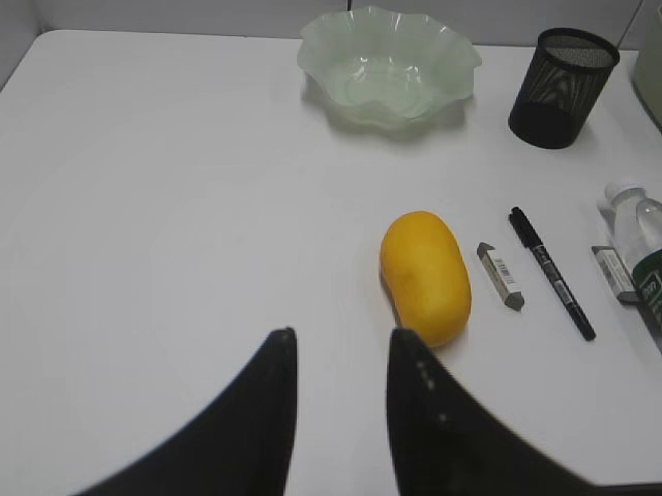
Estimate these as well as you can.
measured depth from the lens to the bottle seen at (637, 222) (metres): 0.445
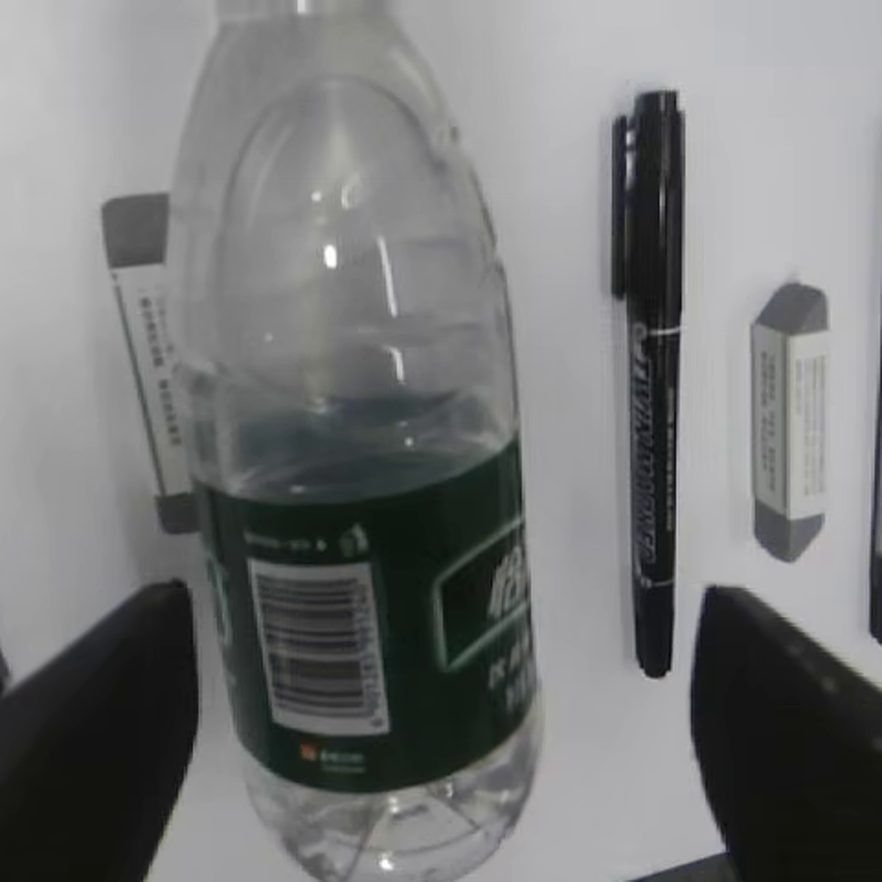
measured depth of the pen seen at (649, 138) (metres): 0.188
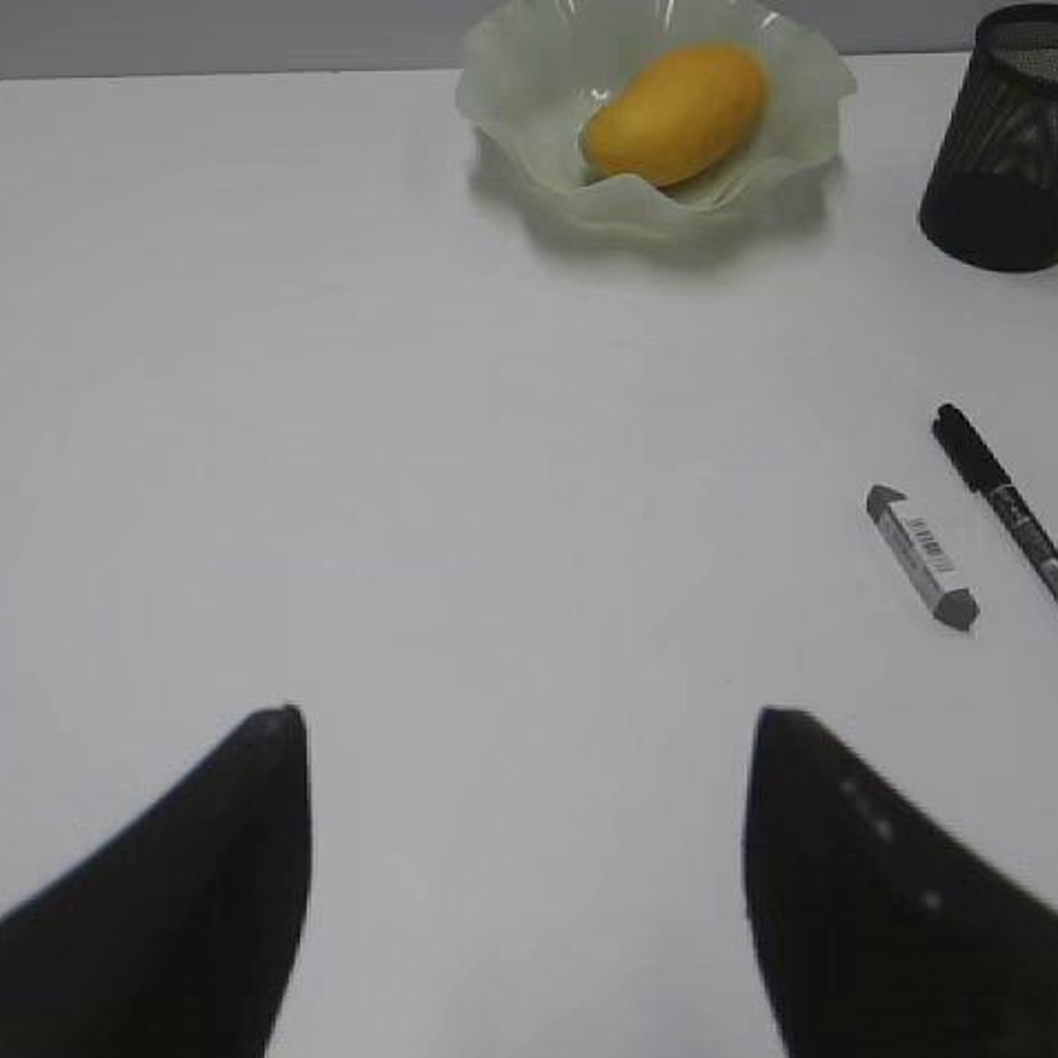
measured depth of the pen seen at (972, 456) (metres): 0.462
